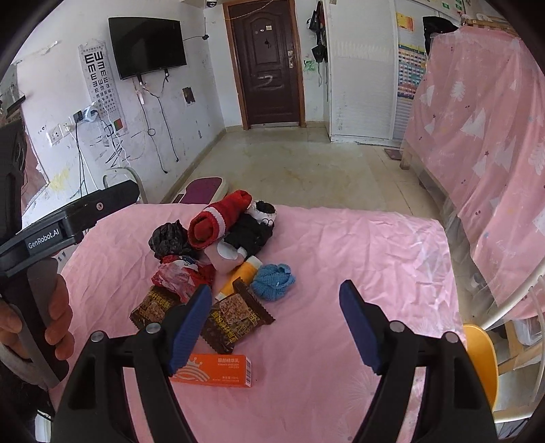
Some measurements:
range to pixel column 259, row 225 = 0.214 metres.
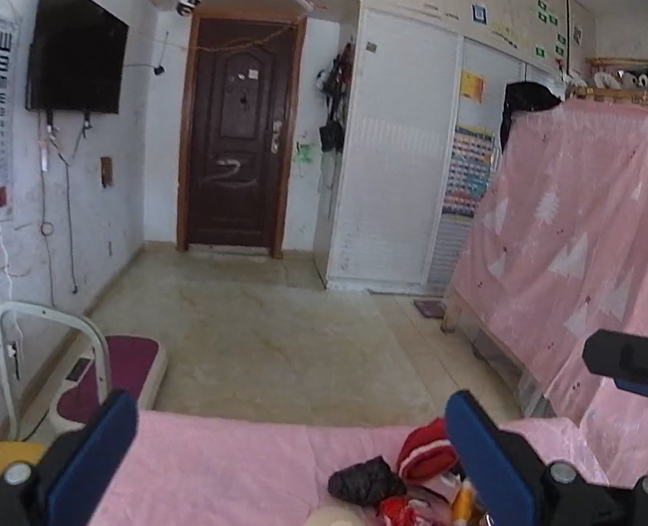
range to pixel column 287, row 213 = 3.073 metres.
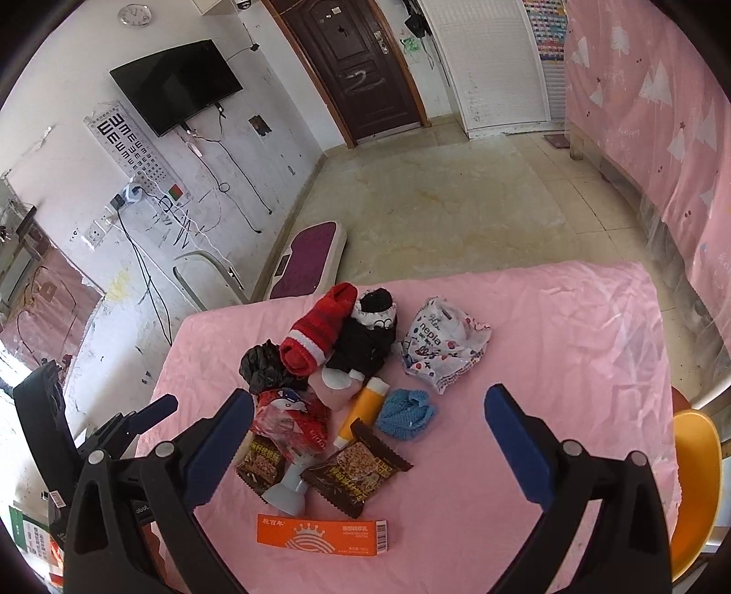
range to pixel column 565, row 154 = 1.362 metres.
